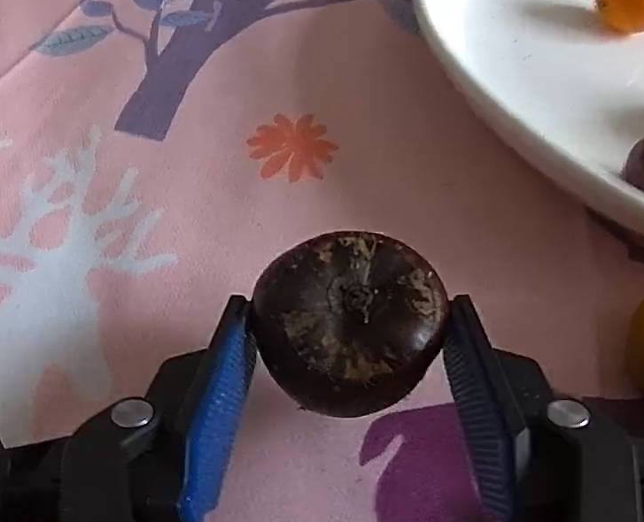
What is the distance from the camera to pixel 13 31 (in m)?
0.243

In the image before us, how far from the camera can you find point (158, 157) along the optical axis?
0.191m

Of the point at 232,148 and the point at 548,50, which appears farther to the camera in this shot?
the point at 548,50

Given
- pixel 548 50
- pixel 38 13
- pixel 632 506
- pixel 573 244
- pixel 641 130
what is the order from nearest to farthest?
1. pixel 632 506
2. pixel 573 244
3. pixel 641 130
4. pixel 548 50
5. pixel 38 13

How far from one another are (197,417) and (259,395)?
0.060m

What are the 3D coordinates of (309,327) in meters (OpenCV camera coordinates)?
(-0.002, 0.013, 0.107)

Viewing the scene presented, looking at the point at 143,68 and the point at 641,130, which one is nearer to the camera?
the point at 641,130

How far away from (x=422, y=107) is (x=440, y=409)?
0.389ft

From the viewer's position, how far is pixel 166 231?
172mm

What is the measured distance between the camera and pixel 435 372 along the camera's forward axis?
0.145m

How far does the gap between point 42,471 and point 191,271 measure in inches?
3.69

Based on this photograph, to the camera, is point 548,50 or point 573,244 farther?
point 548,50

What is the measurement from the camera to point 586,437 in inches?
2.90

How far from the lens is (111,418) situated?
0.081 metres

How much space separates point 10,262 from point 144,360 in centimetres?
6.3

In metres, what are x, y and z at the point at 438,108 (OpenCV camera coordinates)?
(0.045, -0.059, 0.203)

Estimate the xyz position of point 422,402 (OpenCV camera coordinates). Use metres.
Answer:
(0.026, 0.038, 0.141)

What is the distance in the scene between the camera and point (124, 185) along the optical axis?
0.183 meters

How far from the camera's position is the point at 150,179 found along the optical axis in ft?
0.606

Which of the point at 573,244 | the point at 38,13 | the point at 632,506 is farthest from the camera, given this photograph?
the point at 38,13

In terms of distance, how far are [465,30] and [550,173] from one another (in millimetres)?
94

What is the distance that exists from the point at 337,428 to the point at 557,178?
0.095 m

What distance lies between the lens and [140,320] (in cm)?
15.4
